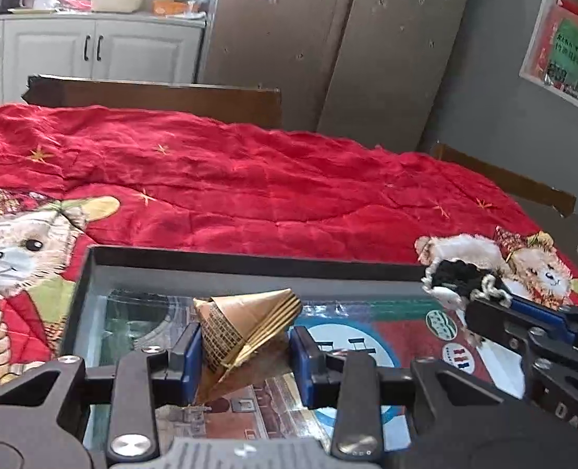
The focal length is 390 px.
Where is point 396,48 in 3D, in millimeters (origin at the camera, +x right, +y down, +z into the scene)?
(415, -688, 1288)

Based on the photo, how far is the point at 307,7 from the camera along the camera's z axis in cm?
114.6

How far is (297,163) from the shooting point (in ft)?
1.50

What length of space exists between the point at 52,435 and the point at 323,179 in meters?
0.41

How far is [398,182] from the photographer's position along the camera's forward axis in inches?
19.99

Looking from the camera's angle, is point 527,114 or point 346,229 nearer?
point 346,229

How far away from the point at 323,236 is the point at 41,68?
5.324ft

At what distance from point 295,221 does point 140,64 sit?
1.43 m

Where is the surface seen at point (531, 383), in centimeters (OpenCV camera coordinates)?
(9.9, 5.8, 12.5)

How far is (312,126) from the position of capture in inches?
55.27

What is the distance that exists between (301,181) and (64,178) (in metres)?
0.24

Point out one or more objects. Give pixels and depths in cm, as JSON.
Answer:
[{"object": "gold folded paper cone", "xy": [246, 326], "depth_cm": 13.4}, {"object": "black-rimmed tray", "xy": [251, 258], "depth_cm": 23.9}]

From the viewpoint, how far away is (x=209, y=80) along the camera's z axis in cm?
122.6

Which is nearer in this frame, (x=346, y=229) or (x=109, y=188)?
(x=109, y=188)

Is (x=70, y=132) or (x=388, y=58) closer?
(x=70, y=132)

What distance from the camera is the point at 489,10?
46.43 inches

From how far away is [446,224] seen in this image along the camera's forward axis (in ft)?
1.44

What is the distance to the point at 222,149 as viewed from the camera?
1.430ft
